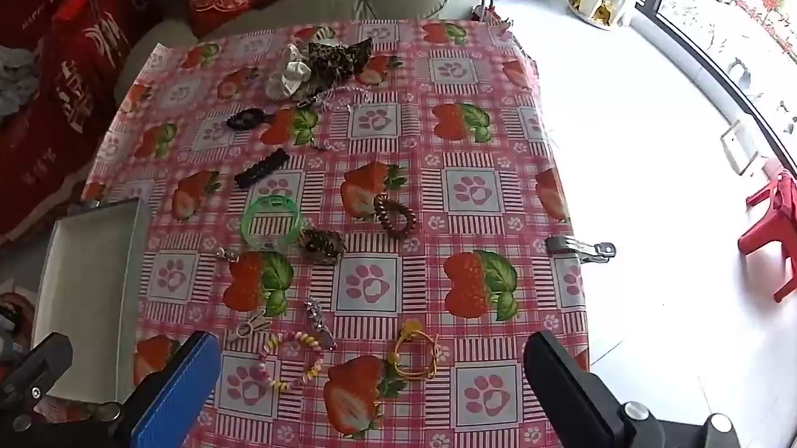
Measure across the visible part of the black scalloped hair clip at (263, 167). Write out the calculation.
Actual span ≈ 8.1 cm
Edge pixels: (236, 184), (287, 153)
Span in pixels = √((287 - 236)² + (184 - 153)²) = 60 px
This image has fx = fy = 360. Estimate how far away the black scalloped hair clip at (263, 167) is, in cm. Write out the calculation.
Distance from the camera = focal length × actual span / span in pixels = 360 × 8.1 / 60 = 48.6 cm
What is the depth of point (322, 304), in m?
0.39
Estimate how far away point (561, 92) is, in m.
1.31
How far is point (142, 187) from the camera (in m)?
0.49
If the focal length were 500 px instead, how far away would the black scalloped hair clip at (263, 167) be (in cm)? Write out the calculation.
Distance from the camera = focal length × actual span / span in pixels = 500 × 8.1 / 60 = 67.5 cm
